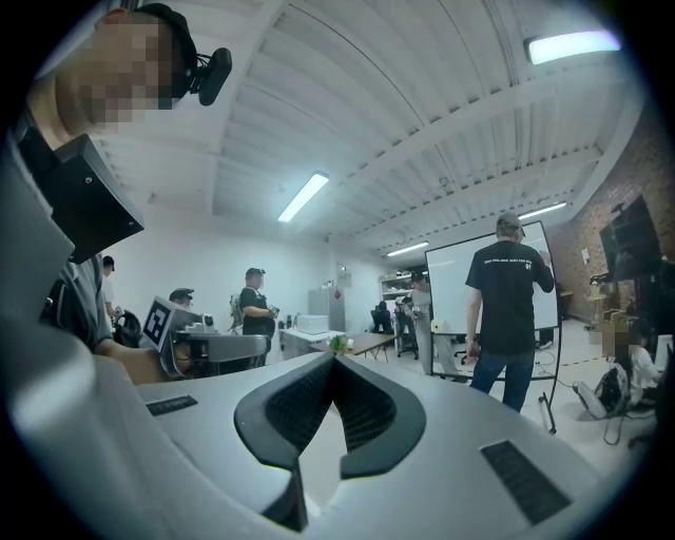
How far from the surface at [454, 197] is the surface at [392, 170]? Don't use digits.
One hundred seventy-nine centimetres.
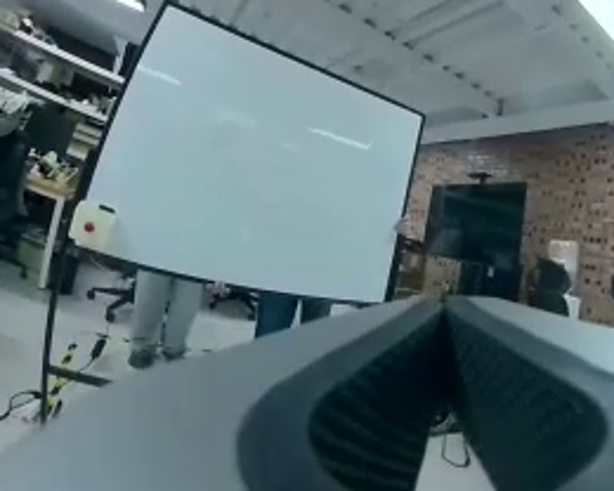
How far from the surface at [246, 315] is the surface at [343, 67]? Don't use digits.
Three hundred eighty-seven centimetres.
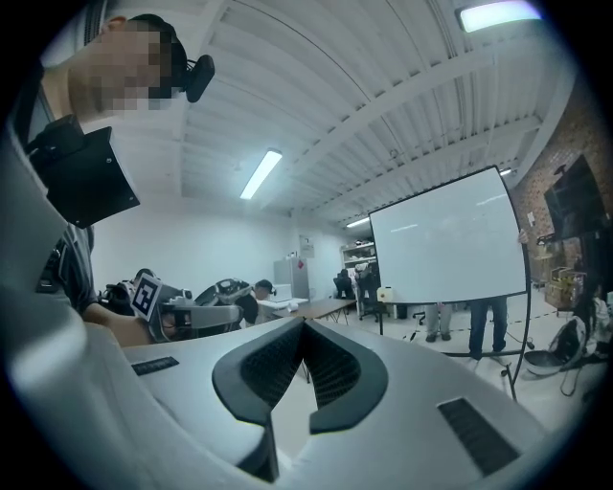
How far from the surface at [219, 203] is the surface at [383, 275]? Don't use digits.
Four hundred four centimetres.
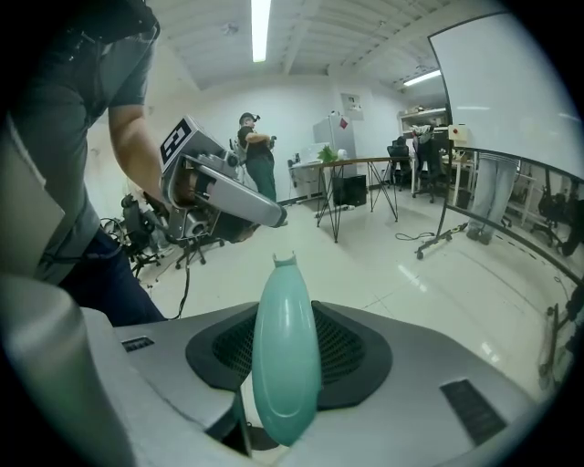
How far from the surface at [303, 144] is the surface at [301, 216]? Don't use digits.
One hundred ninety-eight centimetres.
